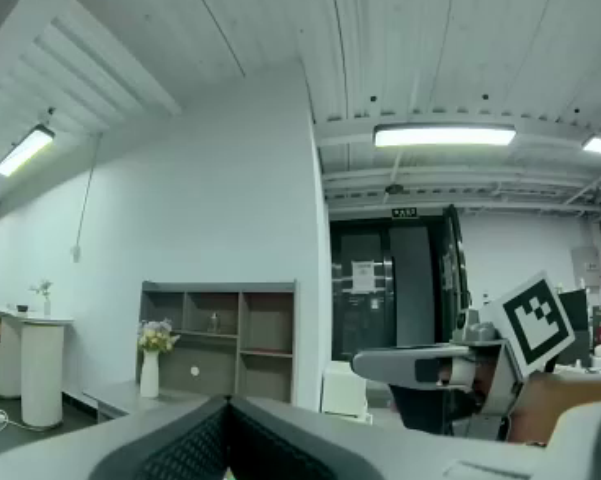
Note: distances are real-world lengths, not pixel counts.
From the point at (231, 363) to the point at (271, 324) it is 0.30 metres.
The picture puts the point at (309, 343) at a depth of 1.10 metres.
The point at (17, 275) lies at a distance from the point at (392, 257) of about 5.15 metres.
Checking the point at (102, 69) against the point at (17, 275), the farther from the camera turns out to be the point at (17, 275).
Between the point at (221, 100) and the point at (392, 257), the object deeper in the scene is the point at (392, 257).
